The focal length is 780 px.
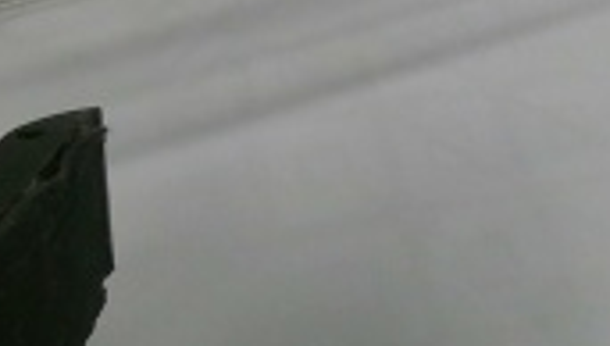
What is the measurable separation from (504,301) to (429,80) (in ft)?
0.18

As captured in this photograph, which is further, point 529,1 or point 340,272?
point 529,1

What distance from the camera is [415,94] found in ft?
0.60

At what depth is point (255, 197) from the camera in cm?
16.9

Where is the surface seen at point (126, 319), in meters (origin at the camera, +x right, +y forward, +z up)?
(-0.035, 0.155, -0.029)

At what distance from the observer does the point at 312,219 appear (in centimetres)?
16.7

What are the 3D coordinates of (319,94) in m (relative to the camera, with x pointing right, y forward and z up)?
(0.003, 0.182, 0.019)

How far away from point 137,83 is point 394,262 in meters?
0.07

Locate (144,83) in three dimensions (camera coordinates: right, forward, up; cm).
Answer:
(-3.8, 18.1, 2.1)

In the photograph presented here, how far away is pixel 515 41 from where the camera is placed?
0.19 meters

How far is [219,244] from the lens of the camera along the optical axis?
164 millimetres

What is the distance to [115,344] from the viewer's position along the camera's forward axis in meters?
0.15

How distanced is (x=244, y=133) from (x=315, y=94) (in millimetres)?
20

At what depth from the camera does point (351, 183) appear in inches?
6.75

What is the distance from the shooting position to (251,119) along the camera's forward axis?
178 mm

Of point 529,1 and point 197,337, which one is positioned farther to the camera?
point 529,1

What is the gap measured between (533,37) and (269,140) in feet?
0.24

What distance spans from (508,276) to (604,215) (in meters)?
0.03

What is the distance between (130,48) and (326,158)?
0.183 ft

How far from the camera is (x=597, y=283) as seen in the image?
0.531ft
